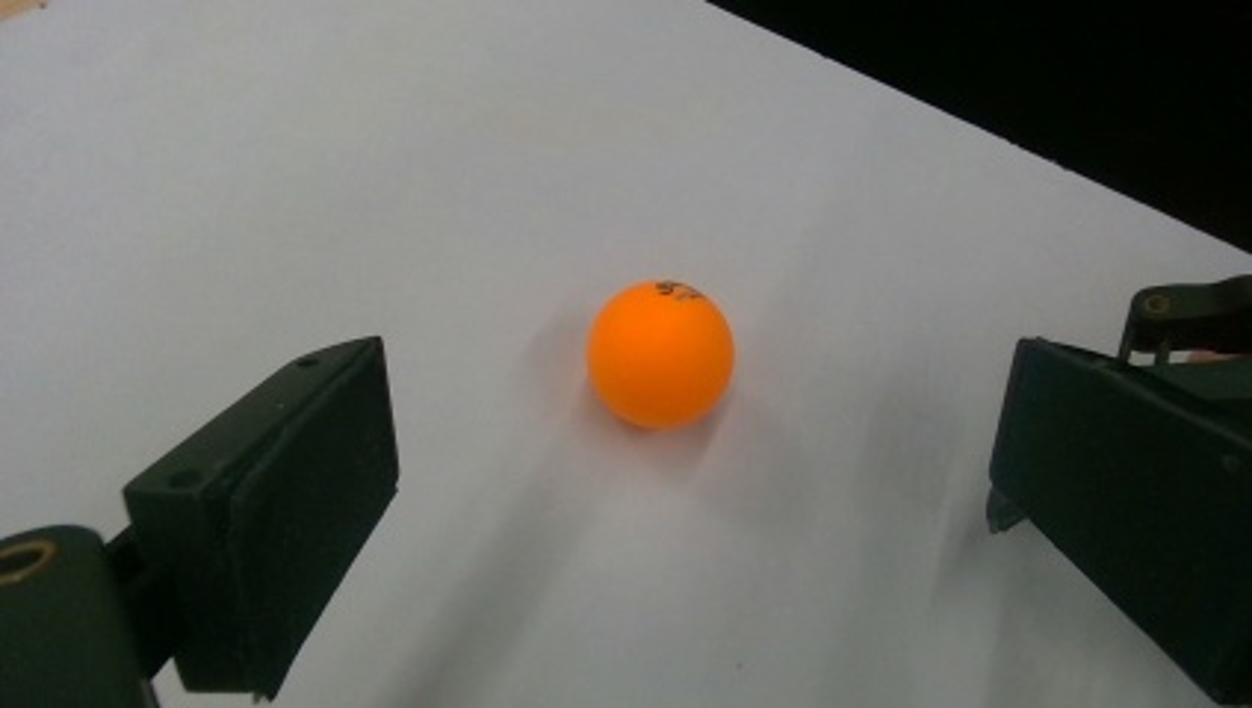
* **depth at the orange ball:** 16.1 centimetres
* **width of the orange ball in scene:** 3.9 centimetres
